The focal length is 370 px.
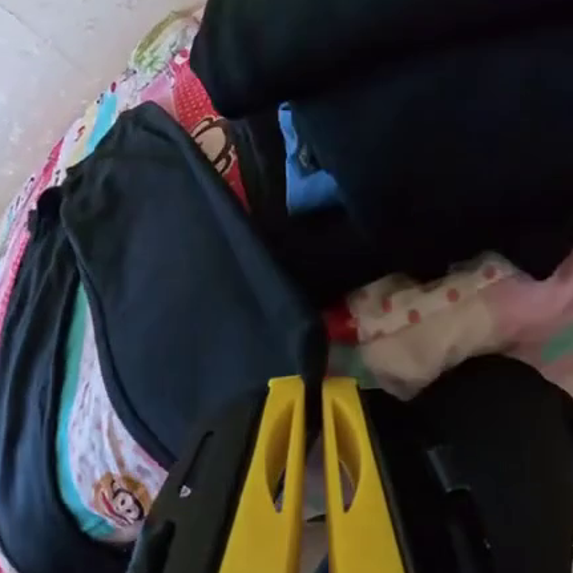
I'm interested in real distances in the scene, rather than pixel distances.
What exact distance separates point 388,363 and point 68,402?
370mm

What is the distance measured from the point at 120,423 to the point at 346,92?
0.985ft

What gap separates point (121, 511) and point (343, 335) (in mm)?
268

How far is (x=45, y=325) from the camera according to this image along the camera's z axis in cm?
50.7

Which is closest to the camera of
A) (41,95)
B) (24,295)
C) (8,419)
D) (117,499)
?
(117,499)

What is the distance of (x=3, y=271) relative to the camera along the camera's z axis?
972 millimetres

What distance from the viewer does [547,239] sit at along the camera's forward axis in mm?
181

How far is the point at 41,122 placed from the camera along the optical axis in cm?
138.4

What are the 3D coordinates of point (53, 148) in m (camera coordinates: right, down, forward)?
(-0.988, -0.650, 1.432)

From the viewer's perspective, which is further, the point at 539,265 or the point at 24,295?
the point at 24,295

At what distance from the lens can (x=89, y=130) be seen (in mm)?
1158

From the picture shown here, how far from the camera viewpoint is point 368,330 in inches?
8.93

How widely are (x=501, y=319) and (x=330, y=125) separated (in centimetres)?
15.5

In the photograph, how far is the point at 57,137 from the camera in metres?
1.453

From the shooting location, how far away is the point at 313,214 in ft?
0.769

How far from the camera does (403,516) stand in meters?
0.063

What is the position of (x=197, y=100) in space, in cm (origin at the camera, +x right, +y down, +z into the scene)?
(-15.3, -33.0, 62.2)

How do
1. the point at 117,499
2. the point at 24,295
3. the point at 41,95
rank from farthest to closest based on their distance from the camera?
the point at 41,95, the point at 24,295, the point at 117,499

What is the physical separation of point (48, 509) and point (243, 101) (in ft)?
1.421

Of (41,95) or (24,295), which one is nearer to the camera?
(24,295)

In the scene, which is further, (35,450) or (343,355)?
(35,450)

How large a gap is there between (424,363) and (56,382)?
16.99 inches

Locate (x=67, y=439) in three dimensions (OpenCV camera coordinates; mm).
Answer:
(-247, 154, 348)
